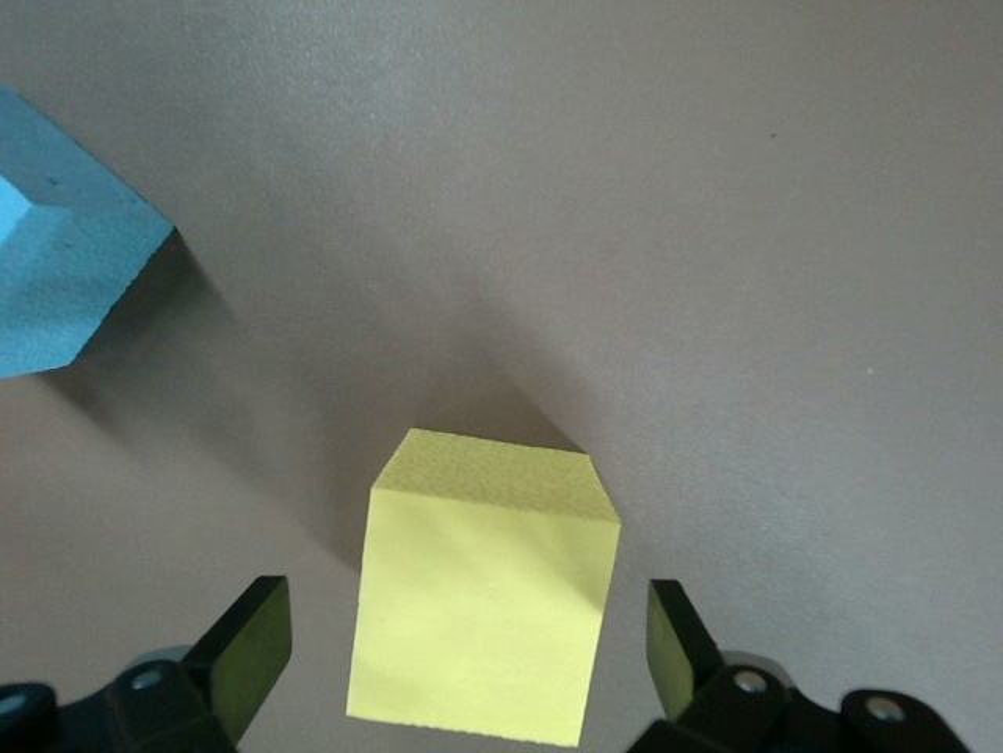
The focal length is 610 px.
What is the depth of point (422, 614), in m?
0.149
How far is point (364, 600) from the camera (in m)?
0.149
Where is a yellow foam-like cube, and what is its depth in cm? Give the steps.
Location: (492, 537)
Edges: (362, 570), (604, 604)
Apparent span = √((604 − 362)² + (604 − 570)²) = 244 px
Physical span ≈ 6.0 cm
Distance = focal length × physical span / apparent span = 610 × 6.0 / 244 = 15.0 cm
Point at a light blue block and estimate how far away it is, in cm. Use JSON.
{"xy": [79, 234], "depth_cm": 15.4}
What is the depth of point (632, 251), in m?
0.194
